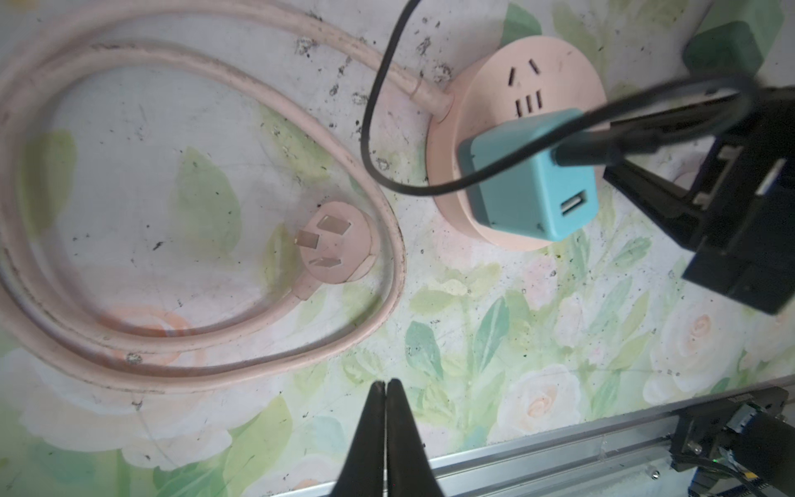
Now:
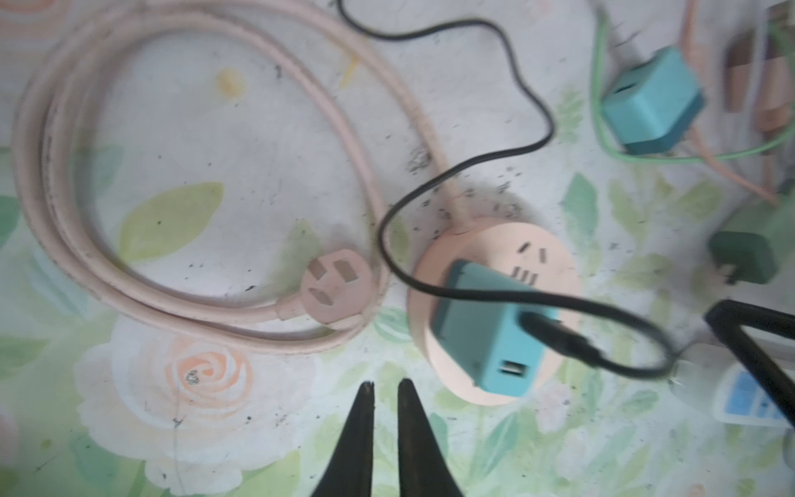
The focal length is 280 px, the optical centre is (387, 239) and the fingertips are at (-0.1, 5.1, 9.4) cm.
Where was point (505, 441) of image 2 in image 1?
[498, 328]
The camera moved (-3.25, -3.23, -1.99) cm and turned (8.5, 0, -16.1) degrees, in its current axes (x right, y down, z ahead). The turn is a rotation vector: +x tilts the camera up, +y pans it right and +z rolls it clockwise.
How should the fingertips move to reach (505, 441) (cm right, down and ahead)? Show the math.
Same point in image 1: (498, 328)
Lens distortion: small
Corrected for the turn = (498, 328) rotated by (-8.5, 0, 16.1) degrees = (469, 406)
Parallax in x = 469 − 505 = -36 px
Pixels from centre = 469 − 387 = 82 px
Depth = (focal length × move right − pixels from centre × move ahead) ÷ parallax = (280 × (-3.25) − 82 × (-1.99)) ÷ (-36) = (-910 − (-163.18)) ÷ (-36) = -746.82 ÷ (-36) = 20.7 cm
Right of the camera ≈ 8.8 cm
Down from the camera ≈ 14.0 cm
From the fingertips = (right, down, depth) − fingertips = (8.8, 14.0, 20.7) − (-0.1, 5.1, 9.4) = (8.9, 8.9, 11.3) cm
Would the fingertips close on that exact spot? no
